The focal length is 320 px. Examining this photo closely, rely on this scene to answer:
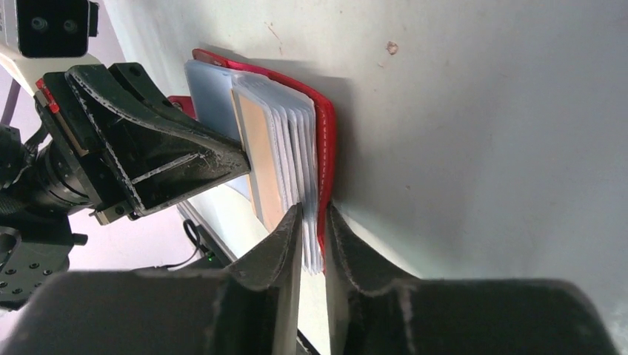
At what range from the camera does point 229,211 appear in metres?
0.338

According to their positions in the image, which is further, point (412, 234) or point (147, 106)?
point (147, 106)

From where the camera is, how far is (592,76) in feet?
0.198

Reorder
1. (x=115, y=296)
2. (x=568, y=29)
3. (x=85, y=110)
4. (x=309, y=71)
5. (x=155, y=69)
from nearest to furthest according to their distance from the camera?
(x=115, y=296)
(x=568, y=29)
(x=309, y=71)
(x=85, y=110)
(x=155, y=69)

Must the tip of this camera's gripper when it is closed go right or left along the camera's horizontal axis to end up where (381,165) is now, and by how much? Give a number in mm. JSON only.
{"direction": "right", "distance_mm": 25}

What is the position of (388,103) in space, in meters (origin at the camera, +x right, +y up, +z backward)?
(0.023, 0.024, -0.104)

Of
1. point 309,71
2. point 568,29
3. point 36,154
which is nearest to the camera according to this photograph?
point 568,29

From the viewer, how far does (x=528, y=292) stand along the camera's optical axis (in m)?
0.032

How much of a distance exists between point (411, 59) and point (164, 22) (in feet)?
0.862

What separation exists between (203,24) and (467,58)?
0.599 ft

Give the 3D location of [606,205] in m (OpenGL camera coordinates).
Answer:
(0.061, -0.006, -0.066)

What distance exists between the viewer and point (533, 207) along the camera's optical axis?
0.079m

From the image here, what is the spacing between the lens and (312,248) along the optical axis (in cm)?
16.6

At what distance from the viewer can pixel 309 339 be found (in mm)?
278

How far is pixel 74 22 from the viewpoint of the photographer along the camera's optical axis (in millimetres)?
209

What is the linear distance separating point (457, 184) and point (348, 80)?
2.06 inches

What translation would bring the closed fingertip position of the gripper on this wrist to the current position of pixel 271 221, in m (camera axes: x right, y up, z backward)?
(-0.025, -0.008, -0.035)

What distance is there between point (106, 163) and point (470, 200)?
217 millimetres

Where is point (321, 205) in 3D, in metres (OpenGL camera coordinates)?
(0.002, -0.013, -0.149)

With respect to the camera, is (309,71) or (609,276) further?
(309,71)

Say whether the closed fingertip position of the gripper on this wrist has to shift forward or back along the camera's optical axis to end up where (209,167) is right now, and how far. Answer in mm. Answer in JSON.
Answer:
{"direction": "forward", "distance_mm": 47}

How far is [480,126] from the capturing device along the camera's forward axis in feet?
0.268

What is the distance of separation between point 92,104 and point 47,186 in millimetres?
85

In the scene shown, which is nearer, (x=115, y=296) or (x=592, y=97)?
(x=115, y=296)

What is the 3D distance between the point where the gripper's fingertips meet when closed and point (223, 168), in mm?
75

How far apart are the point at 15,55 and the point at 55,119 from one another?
49 millimetres

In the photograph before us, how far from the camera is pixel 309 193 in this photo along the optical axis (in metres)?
0.149
